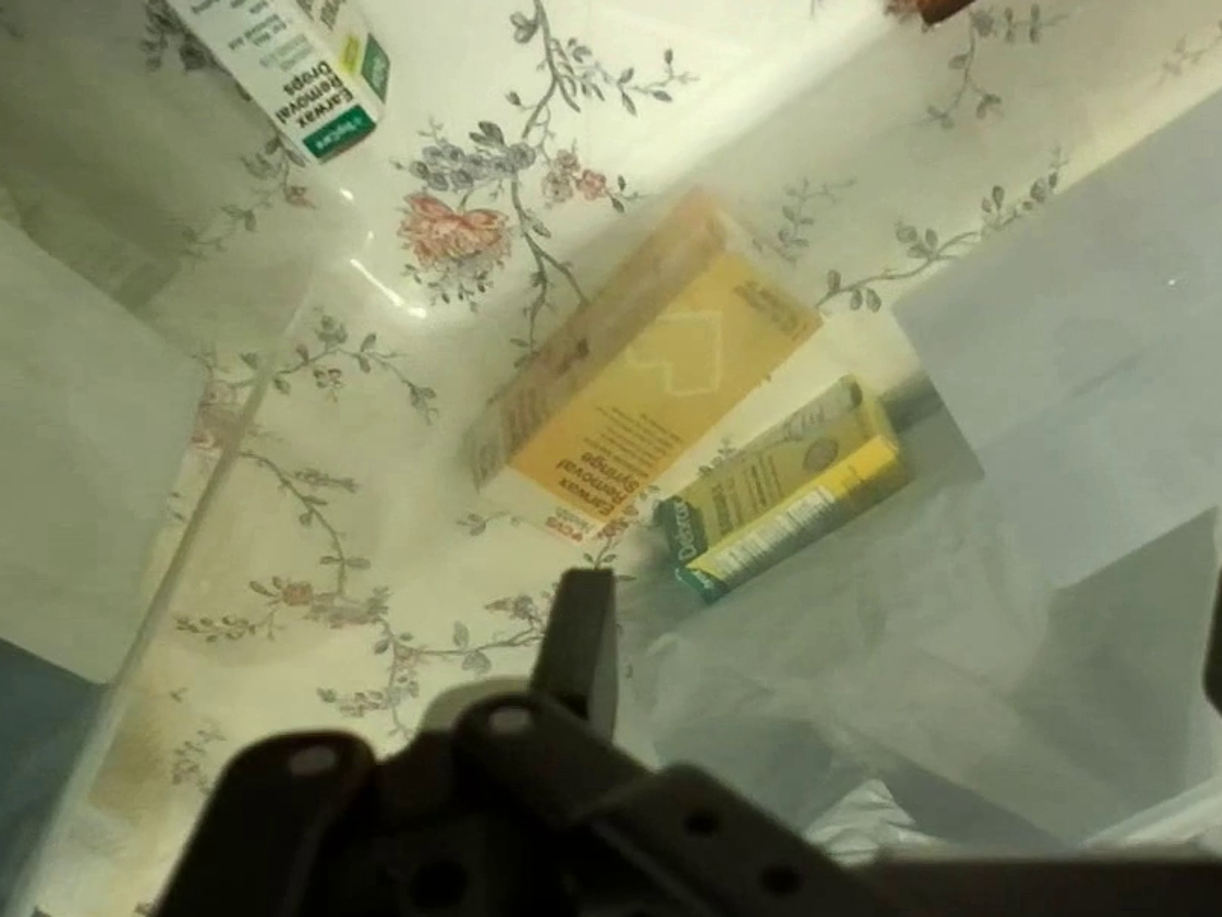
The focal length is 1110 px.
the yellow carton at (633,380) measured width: 6.5cm
